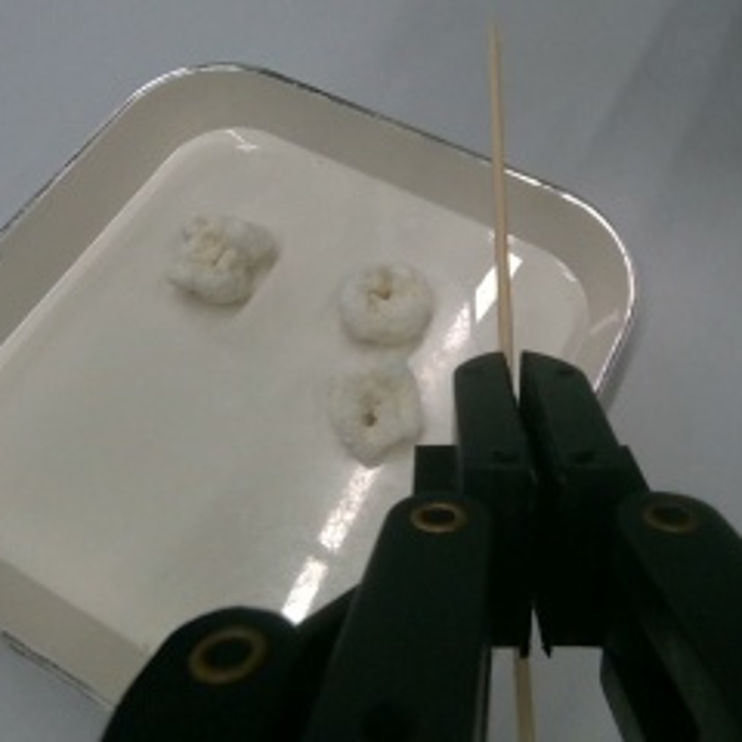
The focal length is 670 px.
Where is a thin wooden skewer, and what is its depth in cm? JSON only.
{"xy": [493, 35], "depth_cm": 21.9}
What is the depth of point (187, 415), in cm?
16.7
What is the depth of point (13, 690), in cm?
14.3
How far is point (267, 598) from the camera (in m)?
0.150
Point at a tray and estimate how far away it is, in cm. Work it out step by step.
Location: (94, 471)
Edges: (4, 636), (356, 109)
Span in the image = sqrt((356 - 4)^2 + (636 - 109)^2) = 634 px
True span: about 15.1 cm
Depth = focal length * true span / span in the image = 670 * 15.1 / 634 = 16.0 cm
